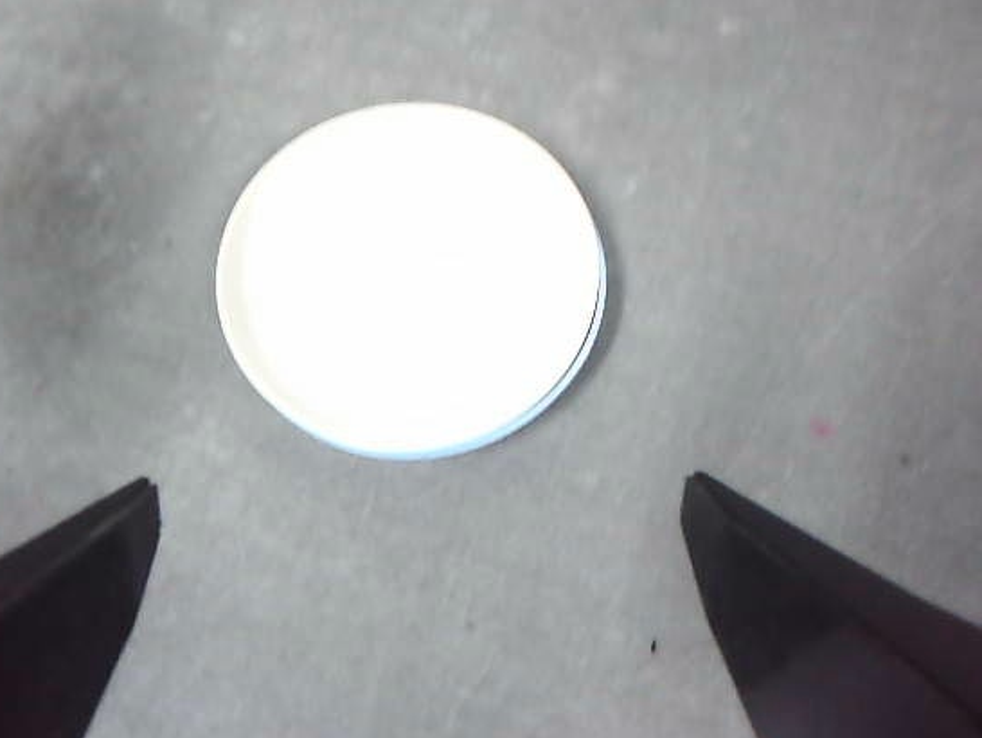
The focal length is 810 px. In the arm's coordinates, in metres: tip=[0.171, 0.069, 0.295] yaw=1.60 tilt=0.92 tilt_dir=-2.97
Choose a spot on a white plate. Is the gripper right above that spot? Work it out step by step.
White plate: at (410, 274)
Where the gripper would land: (532, 694)
Gap right in the image ~ -0.053 m
Gap up in the image ~ 0.215 m
Image right, in the arm's axes = (cos(yaw), sin(yaw)) = (cos(1.60), sin(1.60)) = (-0.029, 1.000)
Image up, in the arm's axes = (-sin(yaw), cos(yaw)) = (-1.000, -0.029)
Move = gap right * image right + gap up * image up = -0.053 * (-0.029, 1.000) + 0.215 * (-1.000, -0.029) = (-0.213, -0.059) m
Goal = tip + move = (0.171, 0.069) + (-0.213, -0.059) = (-0.042, 0.010) m
Distance to move = sqrt((-0.213)**2 + (-0.059)**2) = 0.221 m
Lined up (within 0.02 m)? 0.221 >= 0.02, so no
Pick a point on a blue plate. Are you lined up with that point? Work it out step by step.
Blue plate: at (590, 326)
Where the gripper would land: (532, 694)
Gap right in the image ~ 0.043 m
Gap up in the image ~ 0.165 m
Image right, in the arm's axes = (cos(yaw), sin(yaw)) = (cos(1.60), sin(1.60)) = (-0.029, 1.000)
Image up, in the arm's axes = (-sin(yaw), cos(yaw)) = (-1.000, -0.029)
Move = gap right * image right + gap up * image up = 0.043 * (-0.029, 1.000) + 0.165 * (-1.000, -0.029) = (-0.166, 0.038) m
Goal = tip + move = (0.171, 0.069) + (-0.166, 0.038) = (0.005, 0.107) m
Distance to move = sqrt((-0.166)**2 + 0.038**2) = 0.170 m
Lined up (within 0.02 m)? 0.170 >= 0.02, so no
